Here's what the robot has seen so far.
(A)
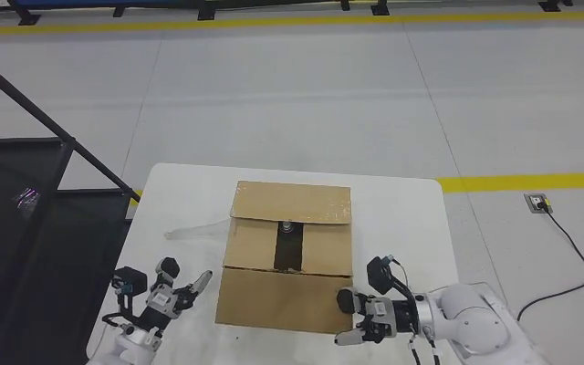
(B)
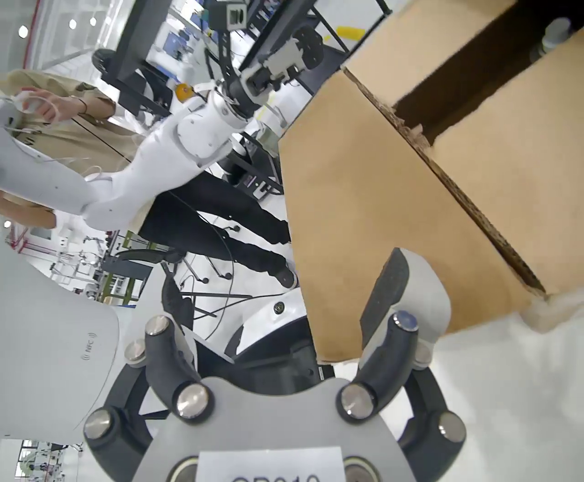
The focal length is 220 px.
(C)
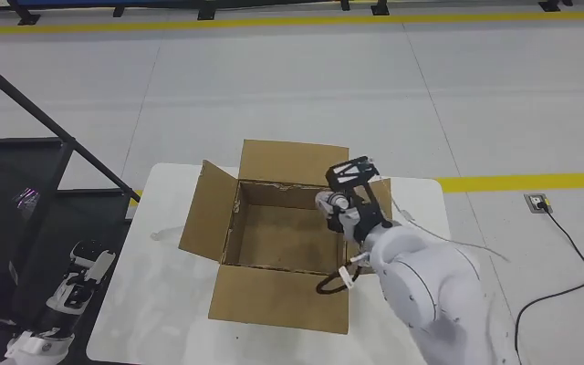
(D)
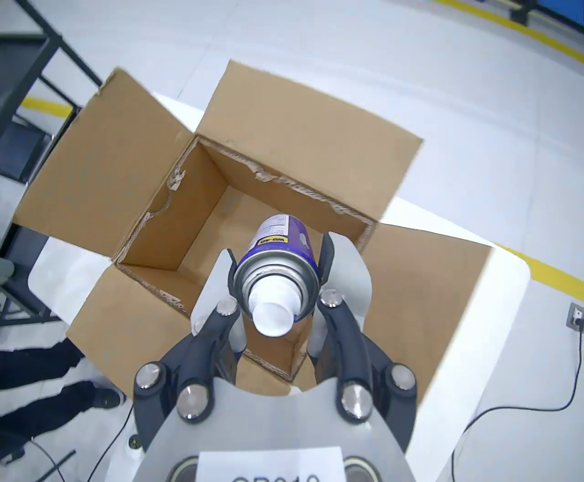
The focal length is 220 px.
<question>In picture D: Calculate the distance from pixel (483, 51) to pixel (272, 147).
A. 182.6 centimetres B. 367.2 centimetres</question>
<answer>A</answer>
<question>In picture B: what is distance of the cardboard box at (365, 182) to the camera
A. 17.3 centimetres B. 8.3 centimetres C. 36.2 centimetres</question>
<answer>A</answer>
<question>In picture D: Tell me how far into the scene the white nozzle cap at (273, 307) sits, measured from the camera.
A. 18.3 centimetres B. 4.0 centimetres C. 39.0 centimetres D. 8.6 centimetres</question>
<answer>D</answer>
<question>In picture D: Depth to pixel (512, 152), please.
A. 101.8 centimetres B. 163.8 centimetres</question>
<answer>A</answer>
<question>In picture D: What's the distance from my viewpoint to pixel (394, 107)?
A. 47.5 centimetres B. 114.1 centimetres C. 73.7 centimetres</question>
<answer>B</answer>
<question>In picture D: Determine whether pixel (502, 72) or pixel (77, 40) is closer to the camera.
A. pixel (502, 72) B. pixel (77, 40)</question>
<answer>A</answer>
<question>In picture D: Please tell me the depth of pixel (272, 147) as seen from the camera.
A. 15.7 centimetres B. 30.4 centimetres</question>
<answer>B</answer>
